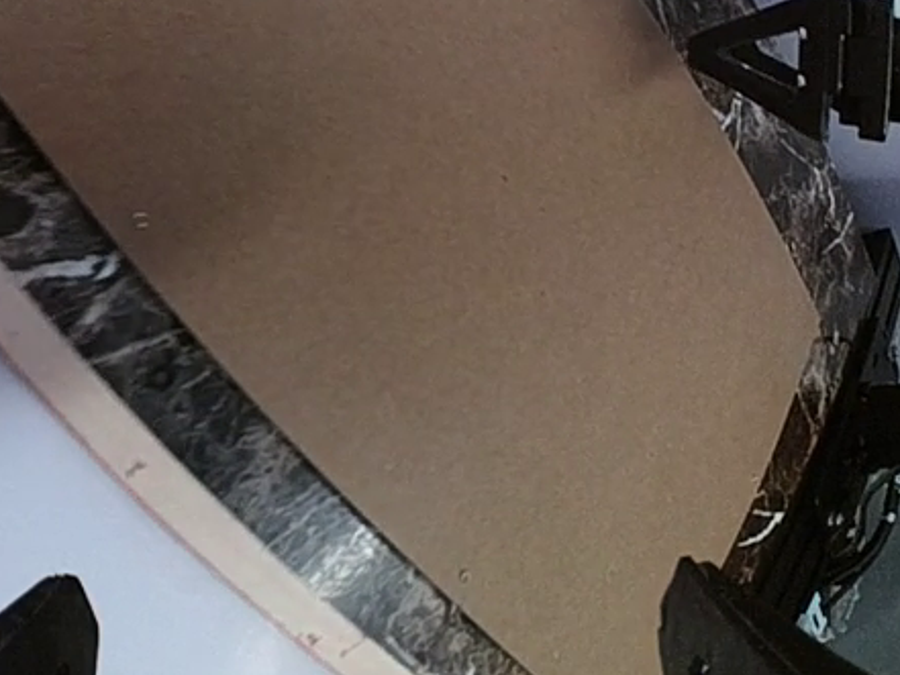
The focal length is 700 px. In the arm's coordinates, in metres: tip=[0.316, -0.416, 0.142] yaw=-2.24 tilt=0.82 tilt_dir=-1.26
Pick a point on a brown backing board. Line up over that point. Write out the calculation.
Brown backing board: pixel (352, 84)
Spot straight below the gripper: (174, 517)
Error right in the picture ≈ 0.059 m
Error up in the picture ≈ 0.148 m
Picture right, in the arm's axes = (cos(yaw), sin(yaw)) = (cos(-2.24), sin(-2.24)) = (-0.620, -0.784)
Picture up, in the arm's axes = (-sin(yaw), cos(yaw)) = (0.784, -0.620)
Move = error right * picture right + error up * picture up = 0.059 * (-0.620, -0.784) + 0.148 * (0.784, -0.620) = (0.079, -0.138) m
Target = tip + move = (0.316, -0.416) + (0.079, -0.138) = (0.395, -0.554) m
Length of the move = sqrt(0.079^2 + (-0.138)^2) = 0.159 m
Lined up to begin with (within 0.02 m)? 0.159 >= 0.02, so no
